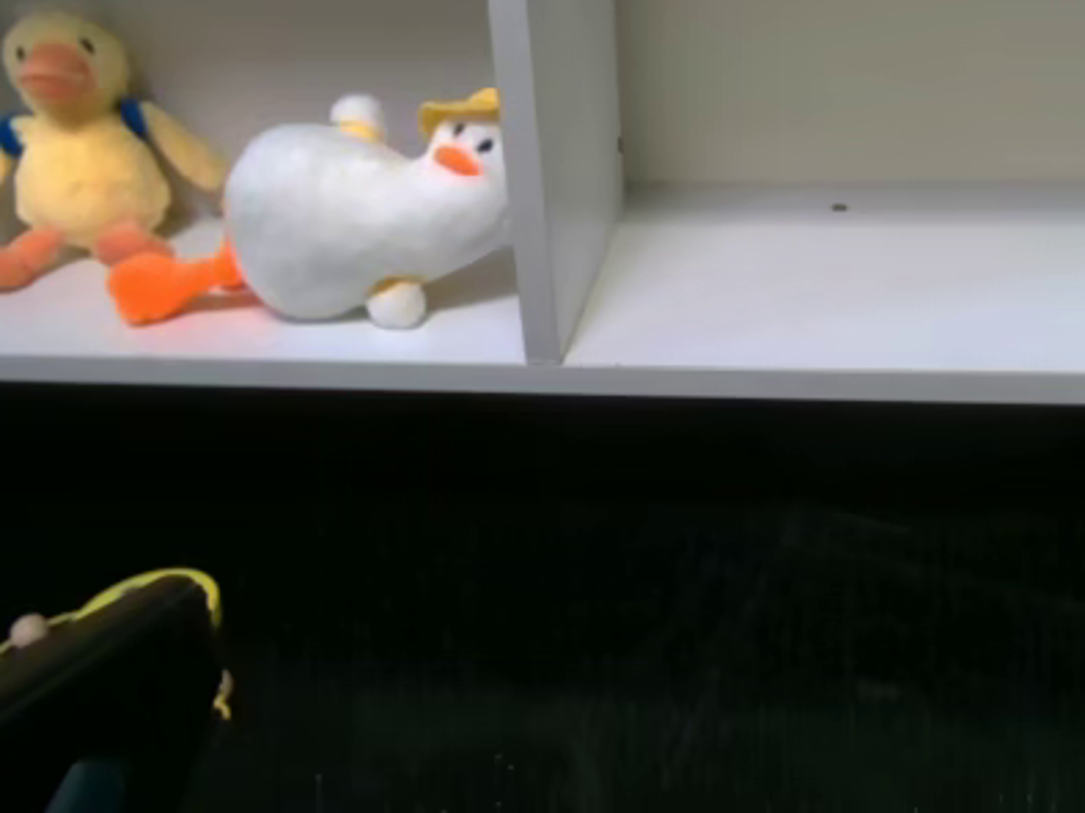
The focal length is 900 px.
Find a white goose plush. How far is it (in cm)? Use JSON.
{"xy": [358, 221], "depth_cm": 33.1}
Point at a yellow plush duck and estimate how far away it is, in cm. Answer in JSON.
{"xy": [72, 144], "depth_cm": 41.4}
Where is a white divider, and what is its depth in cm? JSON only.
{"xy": [534, 20], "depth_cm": 28.1}
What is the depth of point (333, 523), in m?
0.387
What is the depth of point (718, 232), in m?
0.432
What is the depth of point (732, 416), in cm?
44.3
